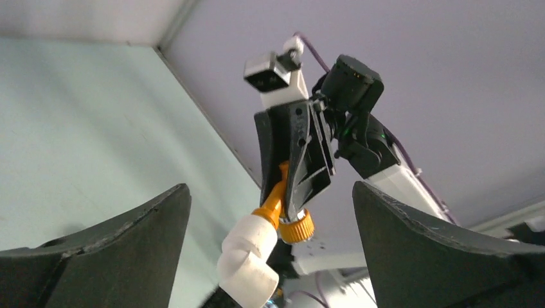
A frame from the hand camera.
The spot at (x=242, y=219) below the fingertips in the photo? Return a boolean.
true

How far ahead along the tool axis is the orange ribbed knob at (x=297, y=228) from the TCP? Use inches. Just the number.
1.7

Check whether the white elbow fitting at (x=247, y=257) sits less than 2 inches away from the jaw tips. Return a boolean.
false

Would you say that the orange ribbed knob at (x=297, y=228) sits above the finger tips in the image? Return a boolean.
false

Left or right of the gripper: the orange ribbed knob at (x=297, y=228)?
right

